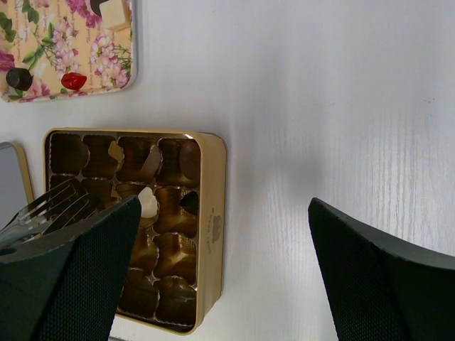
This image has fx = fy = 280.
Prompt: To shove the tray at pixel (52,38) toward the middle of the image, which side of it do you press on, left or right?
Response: left

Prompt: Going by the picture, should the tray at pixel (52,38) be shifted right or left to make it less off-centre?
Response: right

